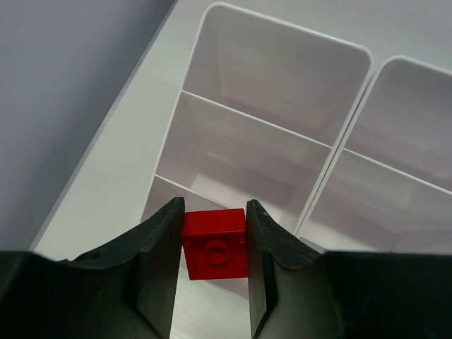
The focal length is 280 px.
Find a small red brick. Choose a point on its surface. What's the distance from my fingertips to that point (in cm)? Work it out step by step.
Where the fingertips would meet: pixel (212, 205), depth ≈ 14.9 cm
Small red brick: pixel (215, 244), depth ≈ 12.5 cm
Ahead = object depth − fingertip depth = 12.5 − 14.9 = -2.4 cm
Right of the fingertips ≈ 0.2 cm
Down from the fingertips ≈ 1.5 cm
Total distance = √(ahead² + right² + down²) = √((-2.4)² + 0.2² + 1.5²) = 2.8 cm
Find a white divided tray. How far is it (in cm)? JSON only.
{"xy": [282, 28], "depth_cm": 14.6}
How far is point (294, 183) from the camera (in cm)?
24.5
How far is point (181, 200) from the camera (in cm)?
14.5
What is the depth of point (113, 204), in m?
0.267
